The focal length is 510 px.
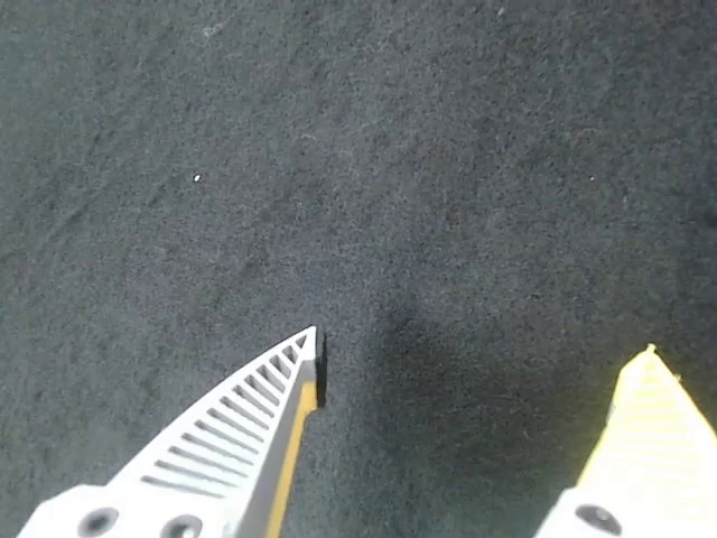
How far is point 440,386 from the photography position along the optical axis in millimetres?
138

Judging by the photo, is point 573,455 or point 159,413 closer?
point 573,455

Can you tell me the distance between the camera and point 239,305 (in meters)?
0.156

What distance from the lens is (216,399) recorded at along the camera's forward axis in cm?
10.2

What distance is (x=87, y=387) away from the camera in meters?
0.166

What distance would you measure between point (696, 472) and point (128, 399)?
0.149m

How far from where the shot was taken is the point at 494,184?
0.141 m

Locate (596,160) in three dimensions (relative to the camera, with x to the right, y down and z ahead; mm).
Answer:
(66, -27, 135)

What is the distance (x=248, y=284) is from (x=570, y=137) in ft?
0.330

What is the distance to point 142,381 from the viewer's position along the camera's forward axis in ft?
0.529

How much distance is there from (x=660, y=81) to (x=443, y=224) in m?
0.067

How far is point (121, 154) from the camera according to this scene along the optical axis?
174mm

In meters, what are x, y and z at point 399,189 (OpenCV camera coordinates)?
(0.015, -0.021, 0.147)

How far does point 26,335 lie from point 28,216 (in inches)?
1.64

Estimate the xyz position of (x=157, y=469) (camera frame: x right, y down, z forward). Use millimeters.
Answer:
(-32, 35, 86)

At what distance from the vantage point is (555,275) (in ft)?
0.439

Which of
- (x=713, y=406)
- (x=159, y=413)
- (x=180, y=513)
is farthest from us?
(x=159, y=413)

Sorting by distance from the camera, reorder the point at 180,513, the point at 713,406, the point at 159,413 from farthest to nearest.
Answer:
the point at 159,413, the point at 713,406, the point at 180,513

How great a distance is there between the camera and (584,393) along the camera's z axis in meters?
0.129

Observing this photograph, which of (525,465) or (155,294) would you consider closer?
(525,465)

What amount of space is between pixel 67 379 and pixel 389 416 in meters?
0.107

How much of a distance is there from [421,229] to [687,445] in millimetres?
80
